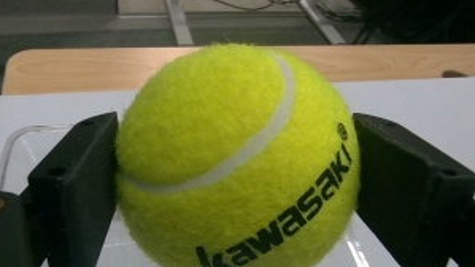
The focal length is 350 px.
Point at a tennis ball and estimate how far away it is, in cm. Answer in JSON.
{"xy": [237, 147], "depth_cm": 8.0}
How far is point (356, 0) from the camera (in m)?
2.02
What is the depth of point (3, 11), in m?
1.53
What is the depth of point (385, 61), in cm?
46.7
